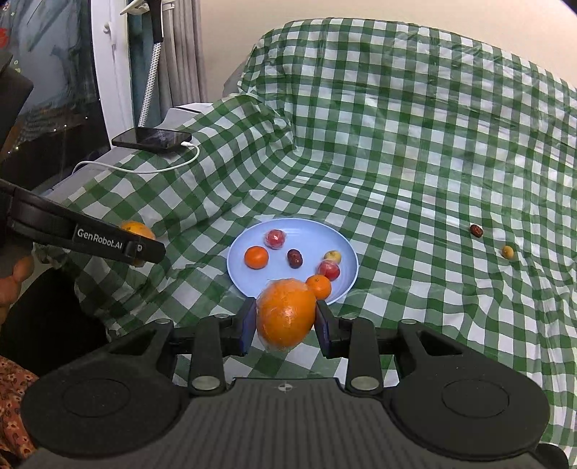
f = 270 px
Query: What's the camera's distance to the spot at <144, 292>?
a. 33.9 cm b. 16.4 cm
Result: a. 33.9 cm
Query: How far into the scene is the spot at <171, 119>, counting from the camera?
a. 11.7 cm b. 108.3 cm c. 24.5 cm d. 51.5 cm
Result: d. 51.5 cm
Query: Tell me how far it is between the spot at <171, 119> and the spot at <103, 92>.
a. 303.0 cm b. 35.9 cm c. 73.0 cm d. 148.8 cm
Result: c. 73.0 cm
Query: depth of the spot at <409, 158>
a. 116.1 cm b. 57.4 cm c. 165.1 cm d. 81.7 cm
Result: b. 57.4 cm
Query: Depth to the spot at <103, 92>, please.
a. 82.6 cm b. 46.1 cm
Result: a. 82.6 cm
